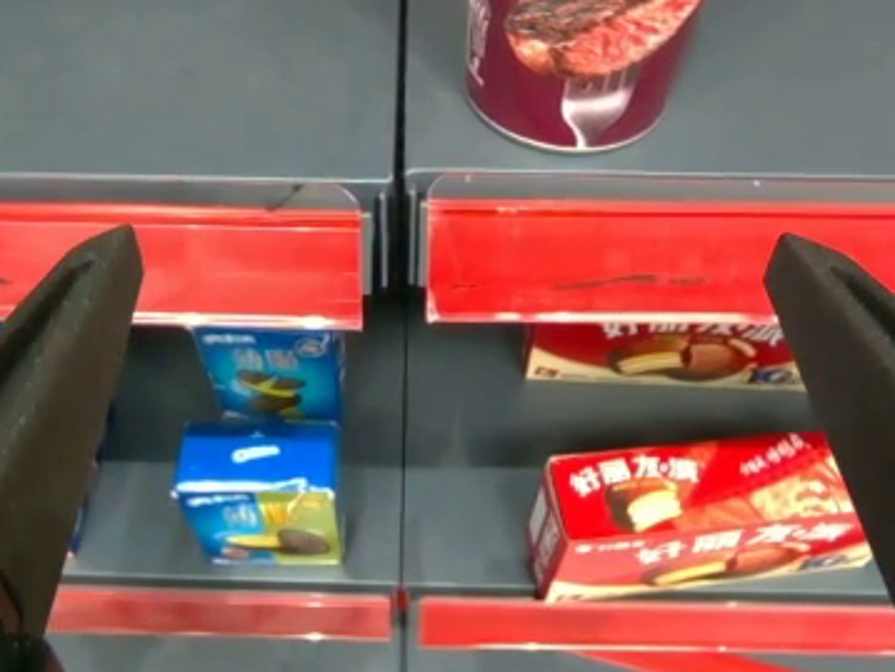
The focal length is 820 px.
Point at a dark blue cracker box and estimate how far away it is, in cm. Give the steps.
Pixel: (273, 368)
Opposite edges: (207, 372), (340, 376)
Size in pixels = √((340 - 207)² + (376 - 372)²) = 133 px
Physical size ≈ 9.7 cm
Depth = focal length × physical size / size in pixels = 820 × 9.7 / 133 = 59.8 cm
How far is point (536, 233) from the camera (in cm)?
24.9
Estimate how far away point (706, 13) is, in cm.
29.8
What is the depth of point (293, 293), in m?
0.26
